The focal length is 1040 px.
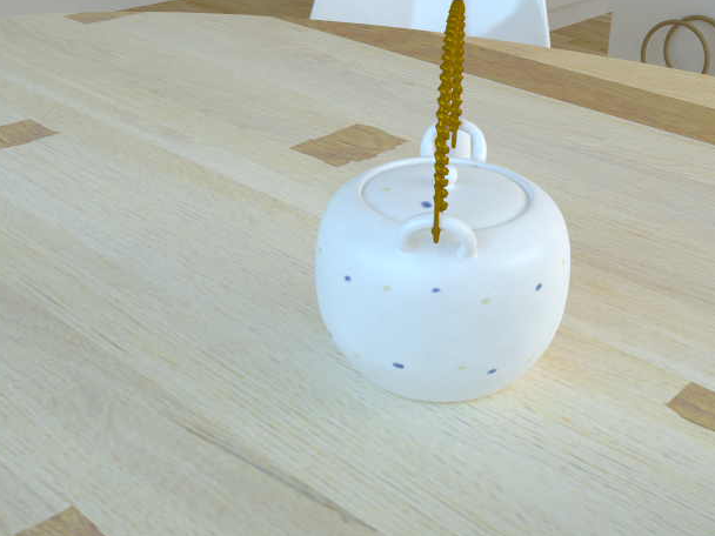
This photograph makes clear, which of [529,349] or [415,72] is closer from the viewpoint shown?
[529,349]

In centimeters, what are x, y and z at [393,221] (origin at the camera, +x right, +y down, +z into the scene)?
(2, -2, 55)

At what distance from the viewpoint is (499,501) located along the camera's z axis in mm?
522

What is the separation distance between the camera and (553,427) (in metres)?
0.57

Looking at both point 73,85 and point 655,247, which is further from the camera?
point 73,85

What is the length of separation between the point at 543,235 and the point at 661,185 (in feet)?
1.14

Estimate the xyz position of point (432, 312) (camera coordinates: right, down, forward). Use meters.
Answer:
(0.04, 0.02, 0.54)

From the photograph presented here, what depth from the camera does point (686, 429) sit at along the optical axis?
1.87ft

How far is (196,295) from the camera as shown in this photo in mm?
694

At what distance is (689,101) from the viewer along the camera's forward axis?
105cm

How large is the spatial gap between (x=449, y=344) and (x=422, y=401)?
0.06 metres

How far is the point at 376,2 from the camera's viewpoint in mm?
1709

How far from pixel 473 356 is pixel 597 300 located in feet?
0.58

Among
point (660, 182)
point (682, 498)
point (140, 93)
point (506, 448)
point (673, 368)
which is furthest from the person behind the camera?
point (140, 93)

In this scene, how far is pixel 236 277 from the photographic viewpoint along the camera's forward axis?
2.34 feet

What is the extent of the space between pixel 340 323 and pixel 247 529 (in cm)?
12

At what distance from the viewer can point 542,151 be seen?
924 millimetres

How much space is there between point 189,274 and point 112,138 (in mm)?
269

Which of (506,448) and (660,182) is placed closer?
(506,448)

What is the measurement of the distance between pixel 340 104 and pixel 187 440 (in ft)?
1.74

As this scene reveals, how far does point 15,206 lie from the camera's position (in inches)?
31.9

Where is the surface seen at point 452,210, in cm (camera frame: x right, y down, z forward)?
(5, -3, 55)

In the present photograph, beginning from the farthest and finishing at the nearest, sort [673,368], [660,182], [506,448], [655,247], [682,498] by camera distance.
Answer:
[660,182] > [655,247] > [673,368] > [506,448] > [682,498]
